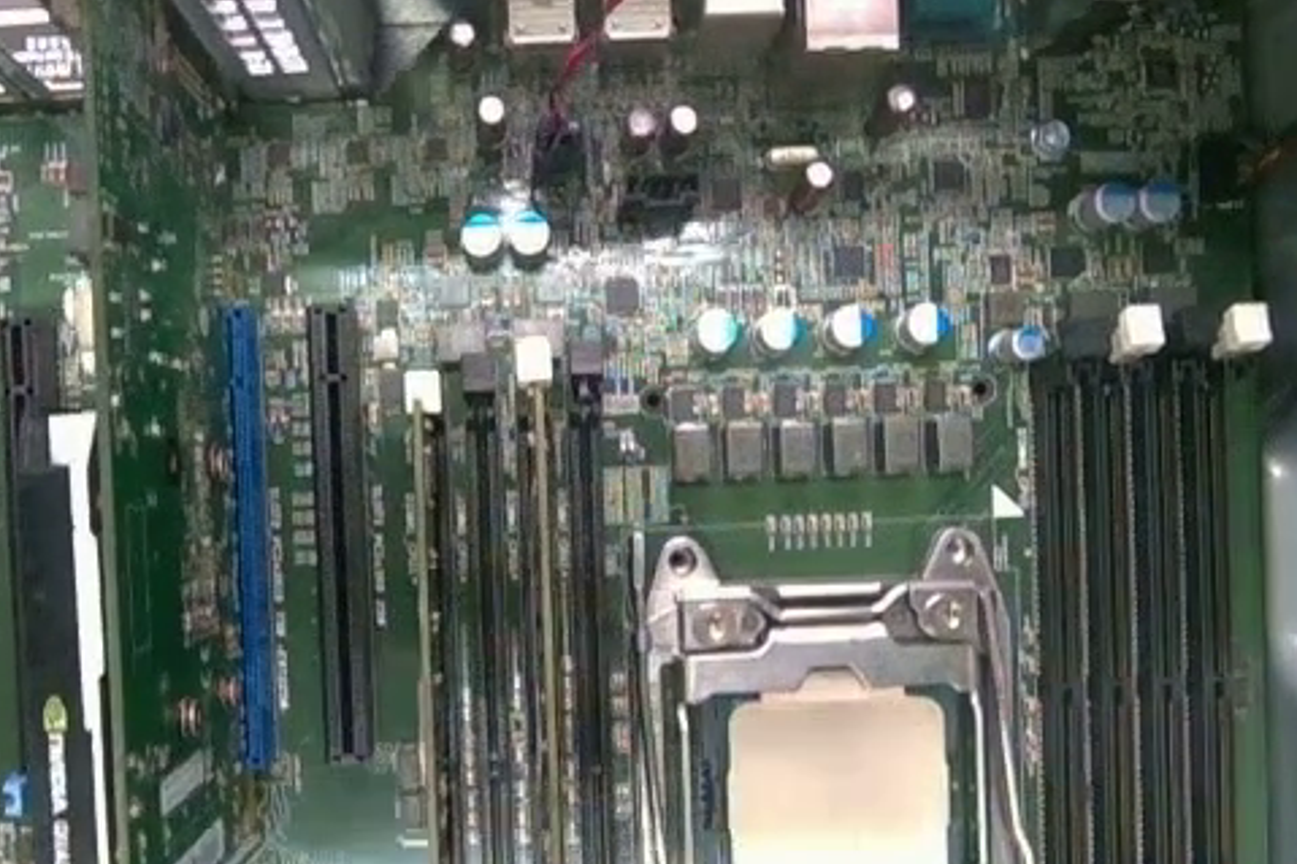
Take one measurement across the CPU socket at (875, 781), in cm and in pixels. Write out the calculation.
True size ≈ 7.5 cm
Edges: (642, 788), (1018, 777)
Apparent size = sqrt((1018 - 642)^2 + (788 - 777)^2) = 376 px
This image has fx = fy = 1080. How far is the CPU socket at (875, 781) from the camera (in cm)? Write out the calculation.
Depth = focal length * true size / apparent size = 1080 * 7.5 / 376 = 21.5 cm
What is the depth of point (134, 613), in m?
0.153
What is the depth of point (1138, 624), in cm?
21.7
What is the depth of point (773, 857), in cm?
21.1
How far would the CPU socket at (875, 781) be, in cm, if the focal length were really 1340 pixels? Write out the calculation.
Depth = focal length * true size / apparent size = 1340 * 7.5 / 376 = 26.7 cm
